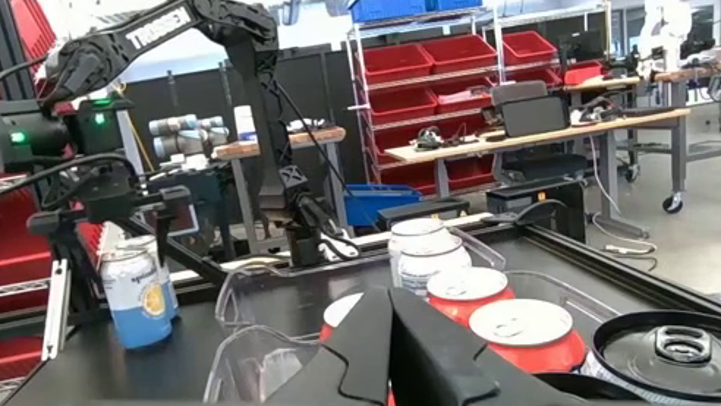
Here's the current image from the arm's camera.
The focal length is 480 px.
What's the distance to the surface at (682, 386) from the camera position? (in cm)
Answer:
14.8 cm.
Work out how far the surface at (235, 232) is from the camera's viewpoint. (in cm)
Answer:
311.0 cm.
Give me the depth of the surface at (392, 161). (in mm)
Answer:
3314 mm.
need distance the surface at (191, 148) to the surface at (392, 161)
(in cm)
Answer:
134.7 cm.
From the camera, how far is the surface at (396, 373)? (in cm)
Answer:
8.8 cm.
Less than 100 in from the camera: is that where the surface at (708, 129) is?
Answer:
No.
